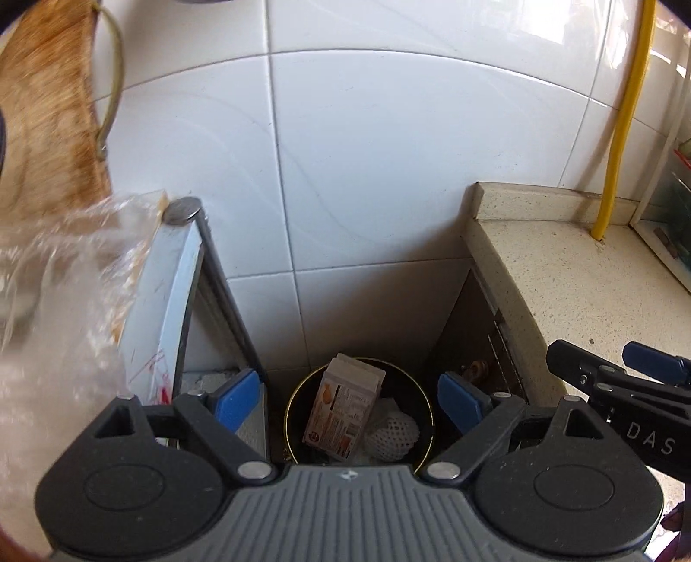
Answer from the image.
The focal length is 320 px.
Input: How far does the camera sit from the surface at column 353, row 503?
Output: In camera coordinates, the surface at column 353, row 503 has a depth of 5.1 cm.
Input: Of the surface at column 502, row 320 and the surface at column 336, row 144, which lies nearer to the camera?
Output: Comparing the surface at column 502, row 320 and the surface at column 336, row 144, the smaller distance from the camera belongs to the surface at column 336, row 144.
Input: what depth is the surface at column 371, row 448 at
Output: The distance from the camera to the surface at column 371, row 448 is 45.8 cm.
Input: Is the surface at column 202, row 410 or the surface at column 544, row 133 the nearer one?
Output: Out of the surface at column 202, row 410 and the surface at column 544, row 133, closest to the camera is the surface at column 202, row 410.
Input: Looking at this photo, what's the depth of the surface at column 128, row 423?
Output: The picture puts the surface at column 128, row 423 at a depth of 7.4 cm.
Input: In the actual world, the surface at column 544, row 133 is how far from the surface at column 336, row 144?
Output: Taking depth into account, the surface at column 544, row 133 and the surface at column 336, row 144 are 21.2 cm apart.
